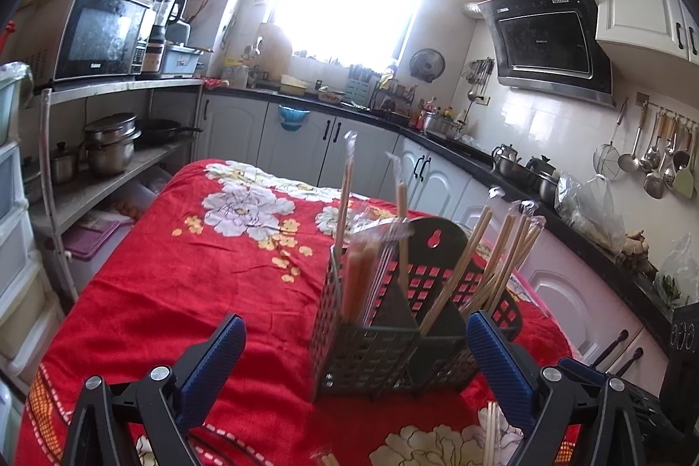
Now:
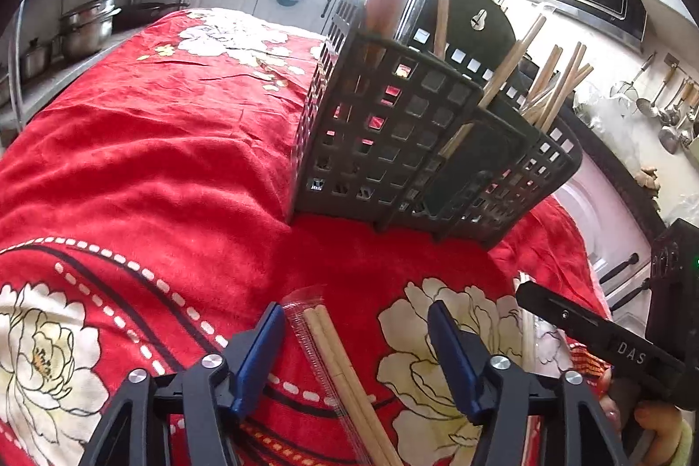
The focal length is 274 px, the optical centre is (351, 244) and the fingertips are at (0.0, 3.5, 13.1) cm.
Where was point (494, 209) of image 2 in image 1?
[456, 371]
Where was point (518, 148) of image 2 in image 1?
[460, 344]
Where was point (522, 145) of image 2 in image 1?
[462, 342]
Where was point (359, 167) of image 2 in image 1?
[352, 375]
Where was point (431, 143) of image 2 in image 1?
[396, 359]
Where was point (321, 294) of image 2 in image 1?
[331, 447]
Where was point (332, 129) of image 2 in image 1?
[333, 364]
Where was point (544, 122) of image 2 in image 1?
[493, 298]
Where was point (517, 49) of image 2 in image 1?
[469, 249]
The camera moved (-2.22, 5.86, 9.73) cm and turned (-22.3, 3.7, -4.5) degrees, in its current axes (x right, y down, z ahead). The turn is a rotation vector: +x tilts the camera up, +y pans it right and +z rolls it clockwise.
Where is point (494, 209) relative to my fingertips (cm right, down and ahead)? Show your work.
Same point in image 1: (456, 371)
Lens distortion: large, but it has little effect on this depth
With the camera's turn undone = (456, 371) rotated by (22.3, -3.7, 4.5) degrees = (422, 261)
Disparity in x = 422 - 494 = -72 px
Pixels from centre = 422 - 351 = 71 px
Depth = (focal length * move right - pixels from centre * move ahead) / disparity = (274 * (-2.22) - 71 * 9.73) / (-72) = (-608.28 - 690.83) / (-72) = -1299.11 / (-72) = 18.0 cm
Right of the camera: about 10.4 cm
Down from the camera: about -2.6 cm
Offset = (right, down, depth) - fingertips = (10.4, -2.6, 18.0) - (0.0, 3.5, 13.1) = (10.4, -6.1, 4.9) cm
Between the fingers? no
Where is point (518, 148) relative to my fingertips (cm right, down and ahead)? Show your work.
Same point in image 1: (460, 344)
Lens distortion: too large to triangulate
Depth: about 12.6 cm
Right of the camera: about 9.4 cm
Down from the camera: about -5.4 cm
Offset = (right, down, depth) - fingertips = (9.4, -5.4, 12.6) - (0.0, 3.5, 13.1) = (9.4, -8.9, -0.5) cm
Between the fingers? no
